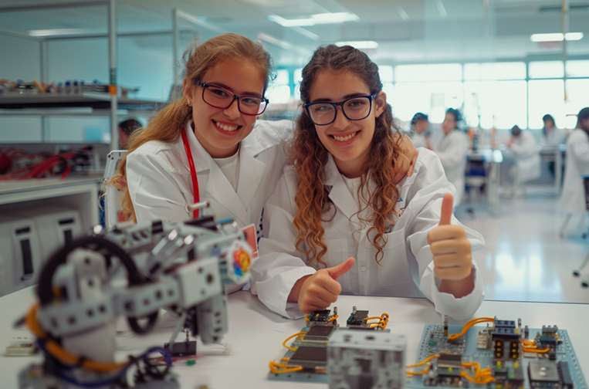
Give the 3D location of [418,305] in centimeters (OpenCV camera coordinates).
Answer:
(31, 27, 144)

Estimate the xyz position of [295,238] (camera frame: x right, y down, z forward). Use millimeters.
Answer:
(2, 124, 1621)

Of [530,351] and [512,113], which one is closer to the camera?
[530,351]

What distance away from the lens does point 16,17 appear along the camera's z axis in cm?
848

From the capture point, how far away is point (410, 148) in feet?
5.61

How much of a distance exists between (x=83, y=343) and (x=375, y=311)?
0.81 meters

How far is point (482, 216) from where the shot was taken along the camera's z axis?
709cm

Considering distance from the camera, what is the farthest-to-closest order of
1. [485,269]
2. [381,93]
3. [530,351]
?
[485,269], [381,93], [530,351]

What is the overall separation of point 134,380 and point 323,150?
97 centimetres

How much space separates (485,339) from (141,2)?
7.60 metres

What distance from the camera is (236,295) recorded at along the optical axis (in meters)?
1.57

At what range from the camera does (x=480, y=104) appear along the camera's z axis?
24.9 ft

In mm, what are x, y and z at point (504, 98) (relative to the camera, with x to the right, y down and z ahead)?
(2945, -1348, 8133)

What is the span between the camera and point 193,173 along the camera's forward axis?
1.58 m

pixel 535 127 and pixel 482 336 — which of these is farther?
pixel 535 127

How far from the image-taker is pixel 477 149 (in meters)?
7.82

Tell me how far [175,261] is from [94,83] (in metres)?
3.18

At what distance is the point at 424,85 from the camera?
28.5ft

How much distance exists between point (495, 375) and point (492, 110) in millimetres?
7289

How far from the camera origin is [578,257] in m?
4.85

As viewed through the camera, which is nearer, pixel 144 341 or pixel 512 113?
pixel 144 341

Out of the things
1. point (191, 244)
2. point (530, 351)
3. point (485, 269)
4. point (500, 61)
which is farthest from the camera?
point (500, 61)

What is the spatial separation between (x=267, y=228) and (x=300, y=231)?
0.12 meters
